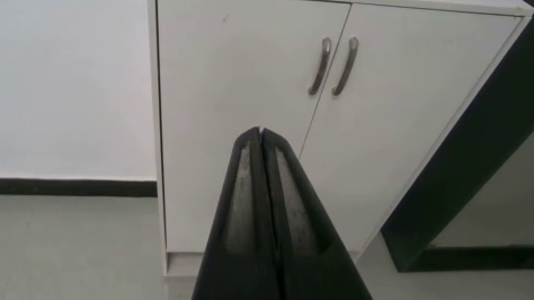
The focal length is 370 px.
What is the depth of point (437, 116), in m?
0.71
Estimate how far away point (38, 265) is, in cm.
108.8
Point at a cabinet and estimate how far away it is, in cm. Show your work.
Position in the image: (323, 107)
Endpoints: (154, 112), (468, 99)
Apparent size = √((468 − 154)² + (112 − 99)²) = 314 px
Real size ≈ 57.0 cm
Depth = focal length × real size / apparent size = 370 × 57.0 / 314 = 67.2 cm
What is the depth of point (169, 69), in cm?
56.2
